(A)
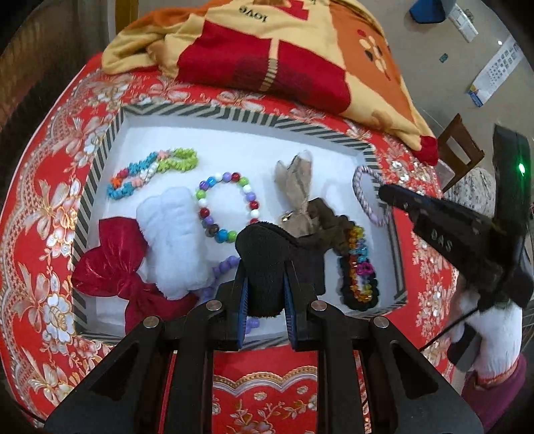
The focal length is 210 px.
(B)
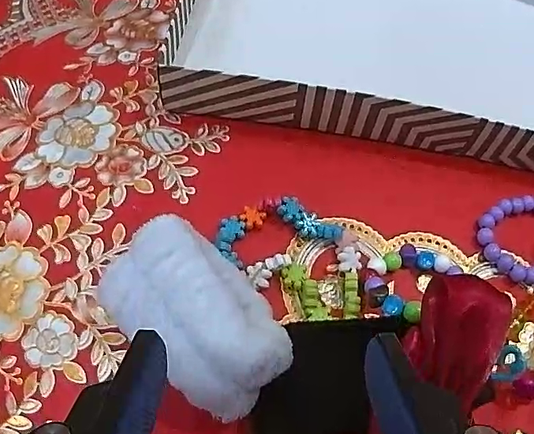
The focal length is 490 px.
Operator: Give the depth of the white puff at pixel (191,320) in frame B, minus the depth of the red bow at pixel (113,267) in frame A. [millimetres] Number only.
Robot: 49
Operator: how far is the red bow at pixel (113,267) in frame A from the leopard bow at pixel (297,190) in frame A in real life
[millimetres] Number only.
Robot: 172
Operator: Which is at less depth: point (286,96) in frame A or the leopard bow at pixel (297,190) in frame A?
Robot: leopard bow at pixel (297,190) in frame A
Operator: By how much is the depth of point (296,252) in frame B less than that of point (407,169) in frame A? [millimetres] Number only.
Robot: 108
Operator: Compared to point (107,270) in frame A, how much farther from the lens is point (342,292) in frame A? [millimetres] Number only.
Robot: 74
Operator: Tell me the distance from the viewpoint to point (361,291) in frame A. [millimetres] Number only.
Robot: 203
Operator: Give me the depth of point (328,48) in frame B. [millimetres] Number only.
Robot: 318
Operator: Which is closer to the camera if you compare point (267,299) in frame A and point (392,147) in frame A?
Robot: point (267,299) in frame A
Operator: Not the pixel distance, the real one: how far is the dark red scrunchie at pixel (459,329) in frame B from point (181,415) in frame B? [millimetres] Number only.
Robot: 119
